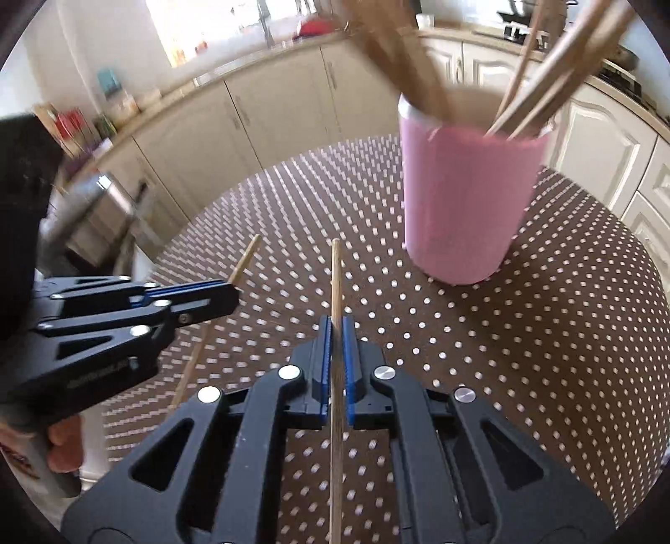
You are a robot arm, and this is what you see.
Question: For this image, determine the depth of the surface at <416, 203>. (in cm)
Answer: about 13.5 cm

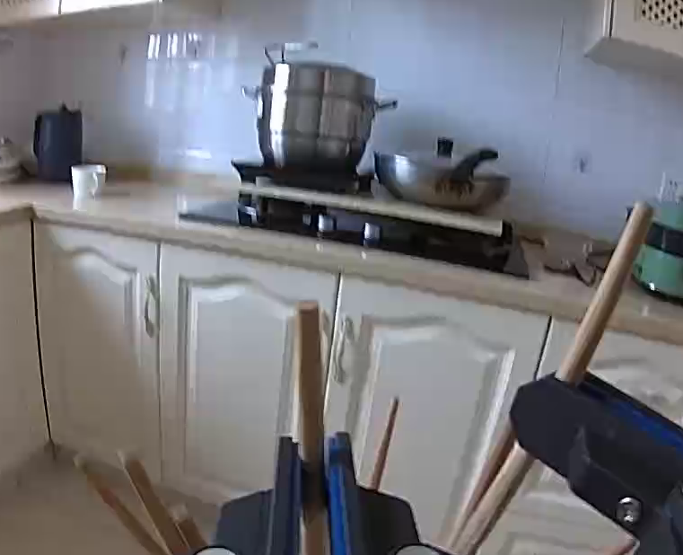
Question: For this image, determine the depth of the surface at <532, 151>. (in cm)
Answer: about 143.7 cm

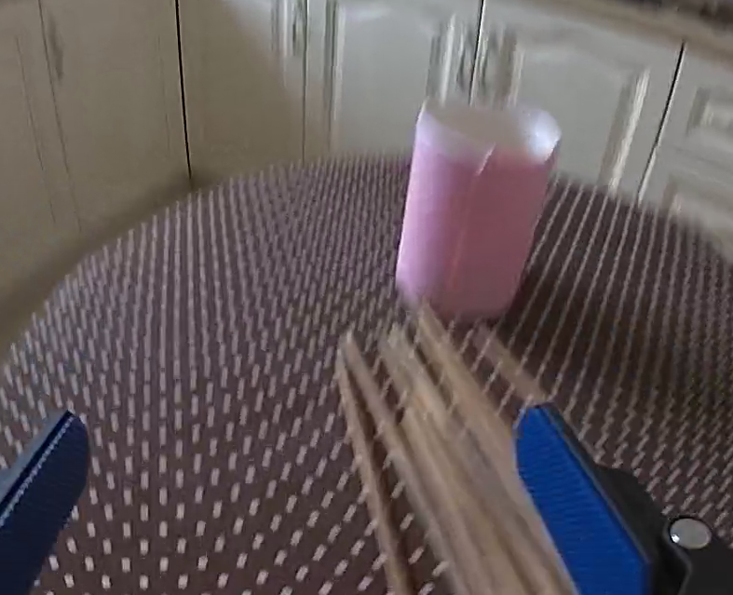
Question: For this image, determine the depth of the surface at <449, 411>. (in cm)
Answer: about 29.7 cm

